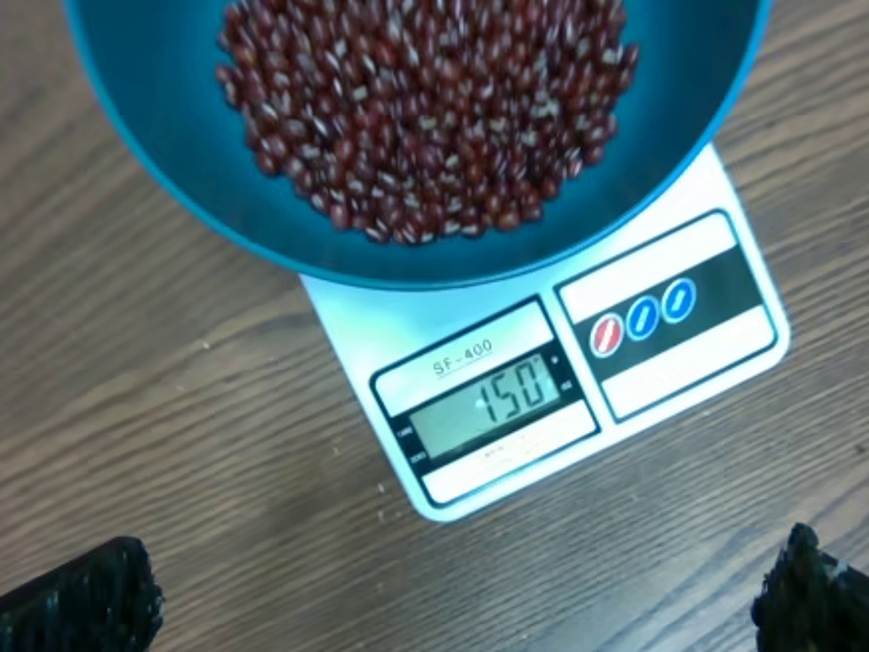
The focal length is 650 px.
[request] 3 inches forward along the gripper axis — would that still leave it short of the white scale at pixel (669, 336)?
[reply] yep
[request] What lateral offset do the fingertips have to make up to be aligned with the blue bowl at pixel (152, 108), in inches?
[reply] left 3.3
[request] What's the forward offset of the blue bowl at pixel (152, 108) from the fingertips along the tool axis, in inches? Leave out the unit.
[reply] 4.2
